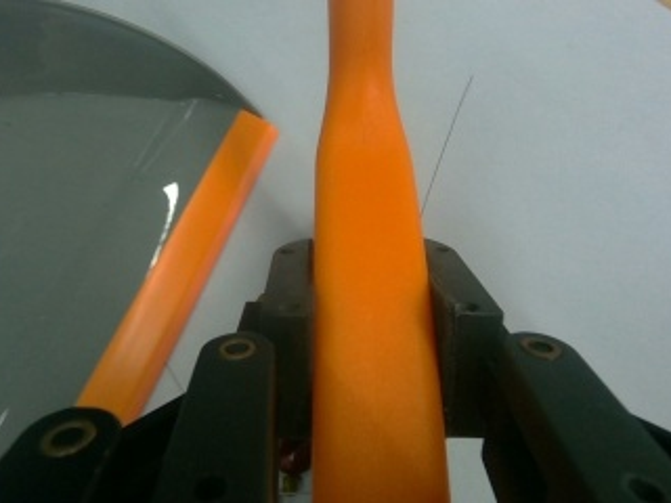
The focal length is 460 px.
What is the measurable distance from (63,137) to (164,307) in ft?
0.285

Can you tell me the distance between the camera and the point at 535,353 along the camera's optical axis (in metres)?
0.071

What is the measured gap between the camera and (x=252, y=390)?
0.061 metres

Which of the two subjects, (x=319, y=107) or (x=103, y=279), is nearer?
(x=103, y=279)

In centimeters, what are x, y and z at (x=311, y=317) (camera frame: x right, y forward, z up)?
(-0.4, 8.0, -1.2)

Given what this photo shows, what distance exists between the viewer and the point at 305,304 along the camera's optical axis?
3.18 inches

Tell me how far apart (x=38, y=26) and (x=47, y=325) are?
0.119 meters

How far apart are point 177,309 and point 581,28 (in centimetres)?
23.5

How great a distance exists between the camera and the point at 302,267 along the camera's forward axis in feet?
0.313

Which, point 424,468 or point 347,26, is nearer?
point 424,468

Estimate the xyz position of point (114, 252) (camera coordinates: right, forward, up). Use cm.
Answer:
(-7.7, 15.5, 0.0)

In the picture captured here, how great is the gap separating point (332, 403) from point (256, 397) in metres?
0.020

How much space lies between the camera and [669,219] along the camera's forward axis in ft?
0.609

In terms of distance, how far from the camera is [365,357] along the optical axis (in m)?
0.080

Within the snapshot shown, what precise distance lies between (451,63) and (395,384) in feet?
0.584

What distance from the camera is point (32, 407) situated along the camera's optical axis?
5.19 inches

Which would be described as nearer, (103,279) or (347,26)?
(347,26)

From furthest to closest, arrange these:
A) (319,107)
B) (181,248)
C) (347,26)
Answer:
(319,107) > (181,248) > (347,26)

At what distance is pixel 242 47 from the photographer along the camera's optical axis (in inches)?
8.00

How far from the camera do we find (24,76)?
178 millimetres

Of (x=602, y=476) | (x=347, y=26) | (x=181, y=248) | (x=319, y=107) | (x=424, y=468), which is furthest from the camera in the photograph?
(x=319, y=107)

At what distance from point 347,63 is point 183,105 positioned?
9.7 centimetres

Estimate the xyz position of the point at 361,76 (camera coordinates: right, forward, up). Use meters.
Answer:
(0.007, 0.115, 0.044)
